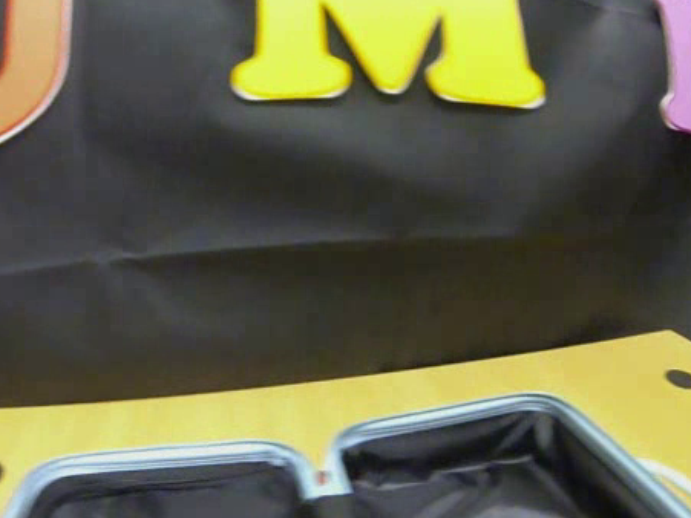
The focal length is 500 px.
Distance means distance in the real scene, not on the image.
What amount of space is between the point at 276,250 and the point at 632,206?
476 millimetres

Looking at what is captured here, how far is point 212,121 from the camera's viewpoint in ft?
1.423

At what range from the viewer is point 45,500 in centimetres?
24.3

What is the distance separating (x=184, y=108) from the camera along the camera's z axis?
424 millimetres

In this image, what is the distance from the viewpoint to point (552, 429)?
35.7 cm

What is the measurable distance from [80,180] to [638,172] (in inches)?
26.14

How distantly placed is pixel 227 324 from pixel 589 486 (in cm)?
38.2

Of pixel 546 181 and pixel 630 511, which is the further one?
pixel 546 181

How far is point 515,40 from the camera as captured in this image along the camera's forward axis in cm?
48.5

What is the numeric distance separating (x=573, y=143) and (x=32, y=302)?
638 millimetres

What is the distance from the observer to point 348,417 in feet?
1.489

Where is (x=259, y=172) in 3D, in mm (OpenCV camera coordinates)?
(-80, -96, 455)

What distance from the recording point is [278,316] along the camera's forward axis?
0.496 meters

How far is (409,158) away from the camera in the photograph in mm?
488

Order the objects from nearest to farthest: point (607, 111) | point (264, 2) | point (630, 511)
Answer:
1. point (630, 511)
2. point (264, 2)
3. point (607, 111)

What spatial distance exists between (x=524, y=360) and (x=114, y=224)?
511mm

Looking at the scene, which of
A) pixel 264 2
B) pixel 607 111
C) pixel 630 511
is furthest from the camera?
pixel 607 111

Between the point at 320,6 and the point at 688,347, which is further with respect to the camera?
the point at 688,347

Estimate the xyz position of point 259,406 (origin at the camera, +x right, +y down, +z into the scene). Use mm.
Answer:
(-86, 170, 466)

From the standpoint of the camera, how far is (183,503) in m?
0.270

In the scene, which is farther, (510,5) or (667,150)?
(667,150)

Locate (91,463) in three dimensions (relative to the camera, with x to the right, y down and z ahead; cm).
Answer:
(-17.7, 15.7, 27.6)

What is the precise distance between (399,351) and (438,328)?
56mm
